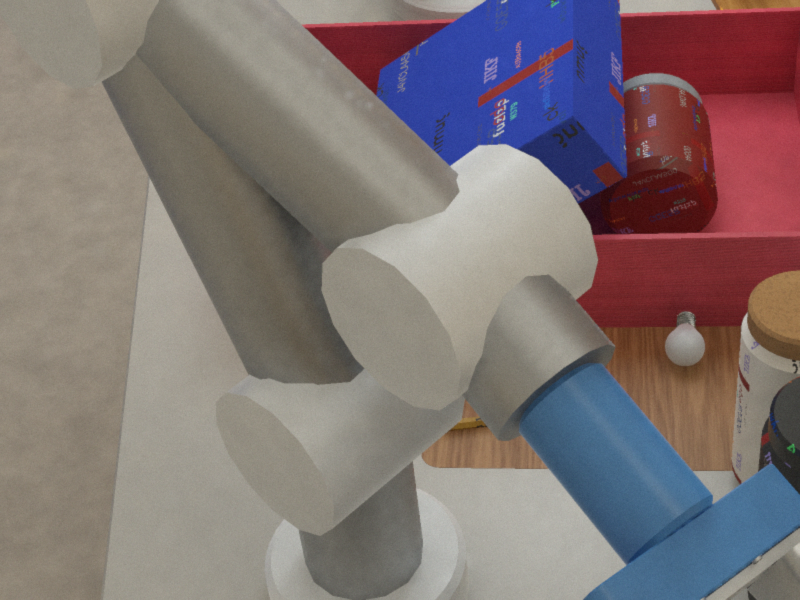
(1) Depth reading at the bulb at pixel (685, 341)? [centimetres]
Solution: 96.5 cm
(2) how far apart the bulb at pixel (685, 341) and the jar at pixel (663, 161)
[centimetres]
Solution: 12.5 cm
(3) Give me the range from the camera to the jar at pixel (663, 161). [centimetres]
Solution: 101.2 cm
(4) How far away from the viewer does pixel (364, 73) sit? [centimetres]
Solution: 120.2 cm
